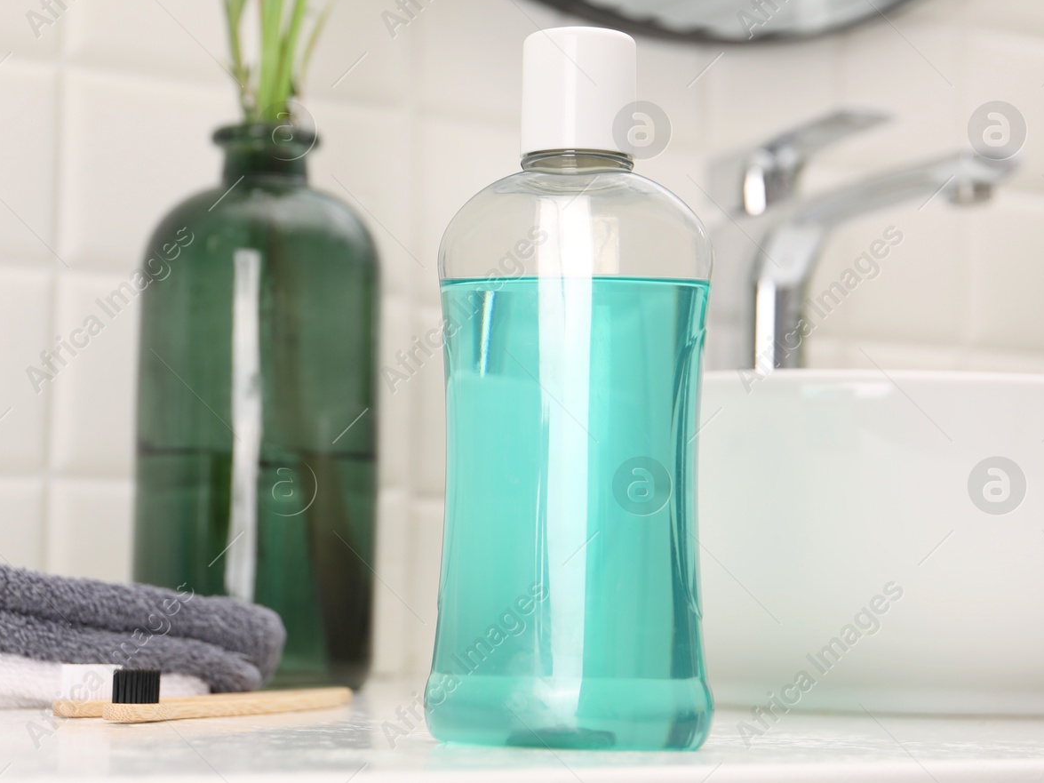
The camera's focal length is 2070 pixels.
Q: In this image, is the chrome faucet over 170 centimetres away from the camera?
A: Nope
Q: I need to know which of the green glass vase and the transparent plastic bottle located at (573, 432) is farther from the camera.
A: green glass vase
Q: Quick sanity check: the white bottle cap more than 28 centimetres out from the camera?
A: Yep
